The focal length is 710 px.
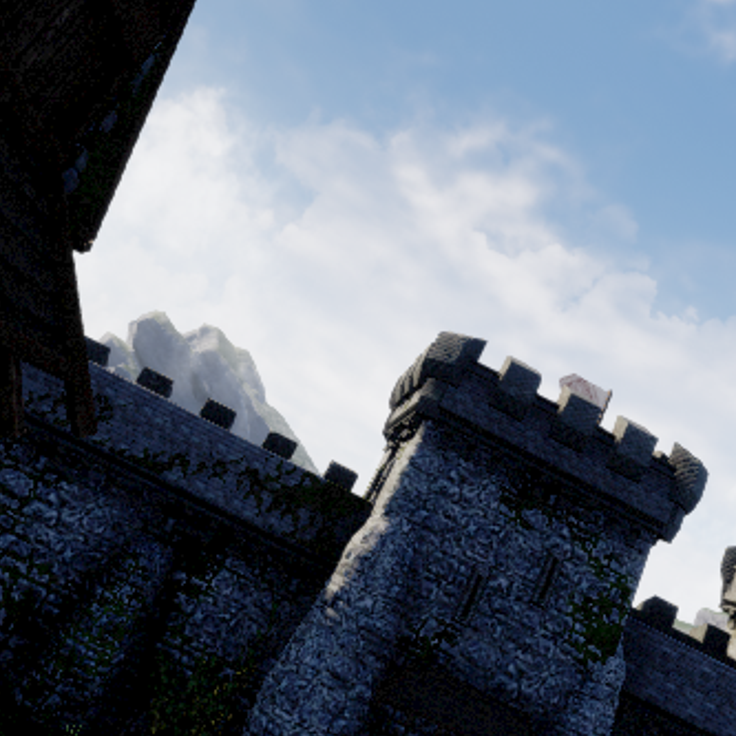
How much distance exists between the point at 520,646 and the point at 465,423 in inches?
311

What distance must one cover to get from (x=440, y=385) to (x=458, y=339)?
6.00 feet

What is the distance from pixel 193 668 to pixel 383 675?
23.0ft

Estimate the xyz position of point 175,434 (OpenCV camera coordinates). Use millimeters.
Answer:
(-6735, 2336, 27919)

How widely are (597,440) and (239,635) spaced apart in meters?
14.8

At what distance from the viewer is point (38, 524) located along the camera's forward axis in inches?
1083

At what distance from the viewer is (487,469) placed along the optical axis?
84.9 ft

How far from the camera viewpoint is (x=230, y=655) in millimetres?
27290

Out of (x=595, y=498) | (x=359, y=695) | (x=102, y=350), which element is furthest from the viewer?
(x=102, y=350)

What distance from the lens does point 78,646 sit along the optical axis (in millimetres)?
25325

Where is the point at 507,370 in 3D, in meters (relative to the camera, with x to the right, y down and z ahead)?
(5.35, 0.07, 25.76)

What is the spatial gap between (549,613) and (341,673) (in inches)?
294

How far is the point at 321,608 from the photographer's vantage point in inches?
976

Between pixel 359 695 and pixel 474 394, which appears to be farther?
pixel 474 394

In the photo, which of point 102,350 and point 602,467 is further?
point 102,350

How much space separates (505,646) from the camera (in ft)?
82.3

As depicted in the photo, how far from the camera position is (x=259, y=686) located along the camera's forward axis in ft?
89.2

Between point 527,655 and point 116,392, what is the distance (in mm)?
17553

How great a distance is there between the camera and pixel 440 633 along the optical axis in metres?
25.0

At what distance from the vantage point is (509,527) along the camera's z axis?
2578cm

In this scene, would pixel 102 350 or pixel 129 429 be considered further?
pixel 102 350

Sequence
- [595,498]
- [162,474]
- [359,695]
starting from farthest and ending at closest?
[162,474] → [595,498] → [359,695]

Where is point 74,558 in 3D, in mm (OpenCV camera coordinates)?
(-9856, 6496, 27413)
